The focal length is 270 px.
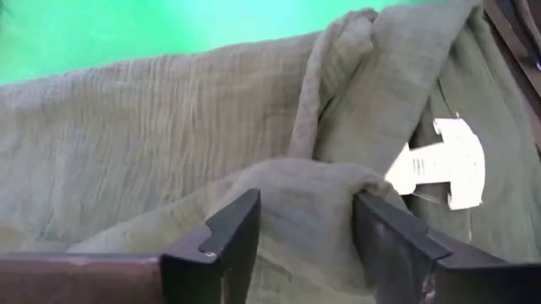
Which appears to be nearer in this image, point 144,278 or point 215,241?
point 144,278

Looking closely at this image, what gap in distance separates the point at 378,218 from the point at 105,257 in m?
0.070

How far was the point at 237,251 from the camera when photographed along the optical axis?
0.072 metres

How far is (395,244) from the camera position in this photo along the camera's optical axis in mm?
72

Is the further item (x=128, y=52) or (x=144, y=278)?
(x=128, y=52)

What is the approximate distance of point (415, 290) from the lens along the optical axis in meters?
0.064

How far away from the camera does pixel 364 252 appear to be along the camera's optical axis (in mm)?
92

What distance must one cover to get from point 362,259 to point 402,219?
25mm

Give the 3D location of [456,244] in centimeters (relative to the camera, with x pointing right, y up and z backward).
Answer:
(4.2, -2.1, -6.3)

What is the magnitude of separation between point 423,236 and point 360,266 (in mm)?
39

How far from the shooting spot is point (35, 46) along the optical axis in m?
0.290

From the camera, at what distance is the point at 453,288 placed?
0.052 meters

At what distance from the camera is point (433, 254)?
0.059 m

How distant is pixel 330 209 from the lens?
10.2 centimetres

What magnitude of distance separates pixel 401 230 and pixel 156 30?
0.826 ft

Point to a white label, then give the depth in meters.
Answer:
(444, 165), 0.129 meters

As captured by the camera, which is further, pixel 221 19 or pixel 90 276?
pixel 221 19

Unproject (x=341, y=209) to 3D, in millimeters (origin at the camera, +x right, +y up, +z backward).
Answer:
(25, -20, -101)
